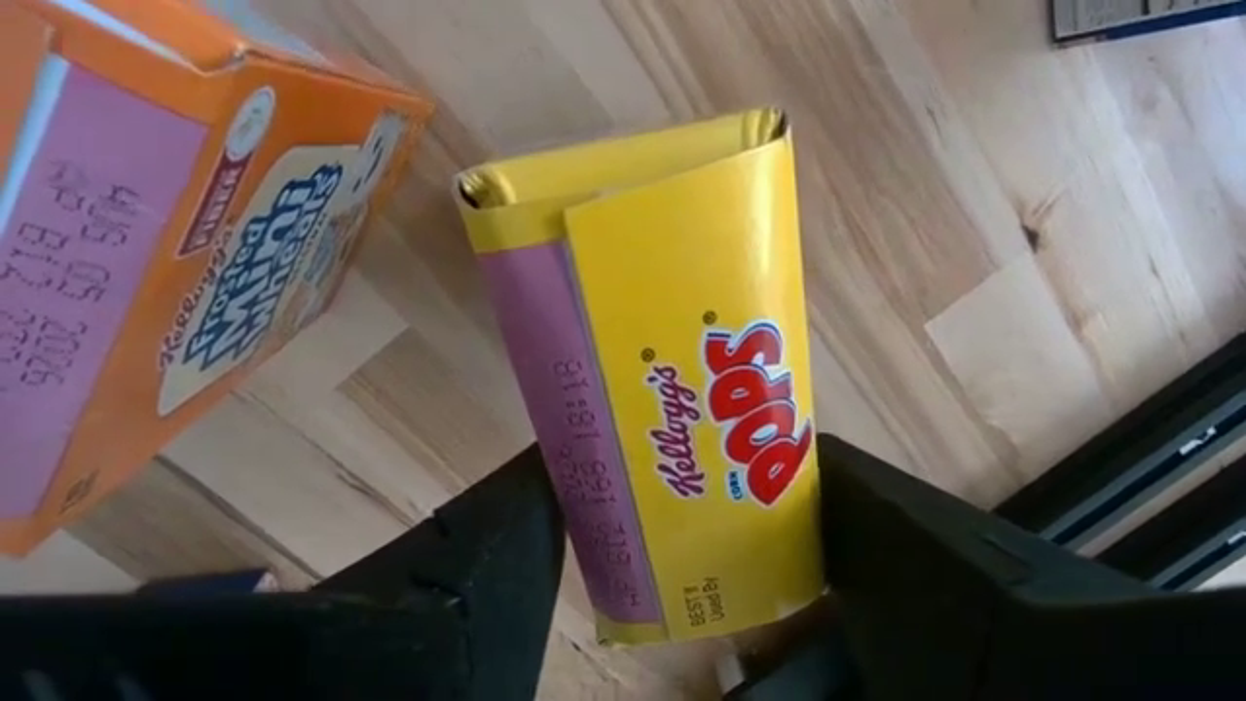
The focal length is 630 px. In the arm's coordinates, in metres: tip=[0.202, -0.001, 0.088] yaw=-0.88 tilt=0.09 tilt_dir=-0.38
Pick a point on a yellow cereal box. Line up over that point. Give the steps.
Yellow cereal box: pixel (682, 390)
Going straight down, the gripper lands at: (697, 458)
Offset right in the picture ~ -0.007 m
Offset up in the picture ~ 0.023 m
Picture right, in the arm's axes = (cos(yaw), sin(yaw)) = (cos(-0.88), sin(-0.88)) = (0.637, -0.771)
Picture up, in the arm's axes = (-sin(yaw), cos(yaw)) = (0.771, 0.637)
Move = offset right * picture right + offset up * picture up = -0.007 * (0.637, -0.771) + 0.023 * (0.771, 0.637) = (0.013, 0.020) m
Goal = tip + move = (0.202, -0.001) + (0.013, 0.020) = (0.215, 0.019) m
Length of the move = sqrt(0.013**2 + 0.020**2) = 0.024 m
Lined up already (within 0.02 m)? 0.024 >= 0.02, so no
